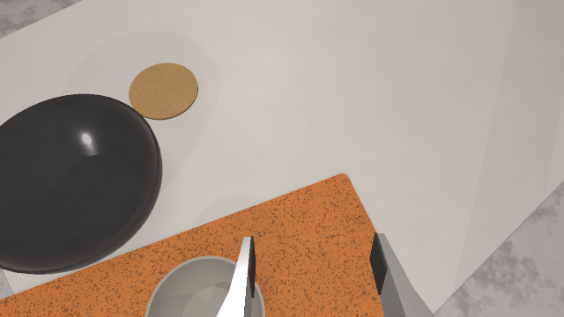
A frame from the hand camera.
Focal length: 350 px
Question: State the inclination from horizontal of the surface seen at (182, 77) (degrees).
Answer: approximately 0 deg

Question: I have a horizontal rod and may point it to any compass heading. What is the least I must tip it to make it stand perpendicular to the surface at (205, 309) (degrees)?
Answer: approximately 90 deg

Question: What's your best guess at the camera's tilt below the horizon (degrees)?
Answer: approximately 65 deg

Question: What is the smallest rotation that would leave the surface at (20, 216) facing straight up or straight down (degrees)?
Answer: approximately 48 deg

